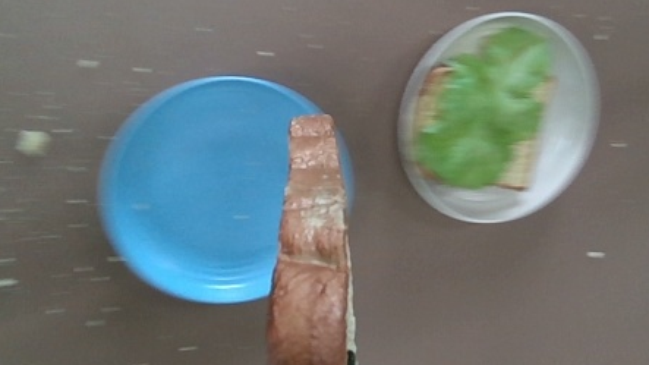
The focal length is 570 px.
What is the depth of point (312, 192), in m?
0.165
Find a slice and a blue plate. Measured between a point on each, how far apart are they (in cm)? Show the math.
Slice: pixel (311, 321), depth ≈ 12.9 cm
Blue plate: pixel (194, 169), depth ≈ 47.4 cm
Gap in the image plane ≈ 12.8 cm
Depth gap = 47.4 - 12.9 = 34.5 cm
Distance = √(gap in the image plane² + depth gap²) = √(12.8² + 34.5²) = 36.8 cm
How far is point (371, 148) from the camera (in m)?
0.522
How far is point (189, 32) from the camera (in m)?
0.451
